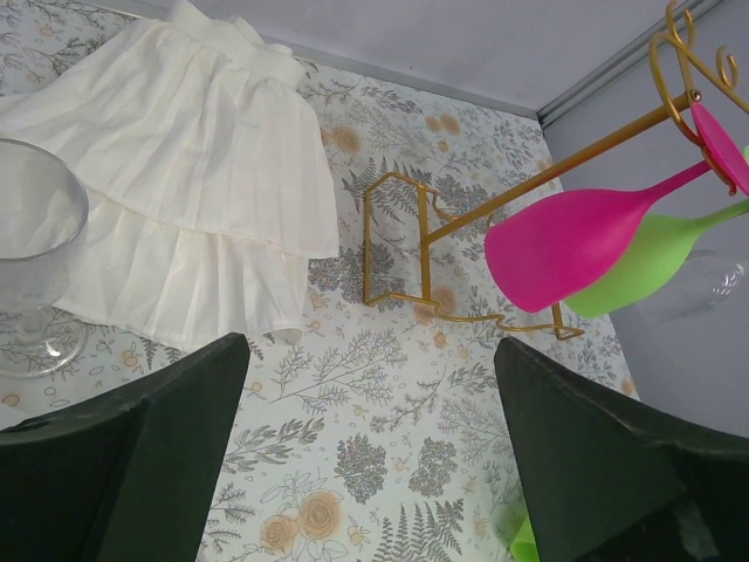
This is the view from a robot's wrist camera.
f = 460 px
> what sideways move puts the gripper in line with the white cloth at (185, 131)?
Left 6.6in.
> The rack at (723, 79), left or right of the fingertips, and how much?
Right 10.5in.
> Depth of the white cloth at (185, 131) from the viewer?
Approximately 16.1in.
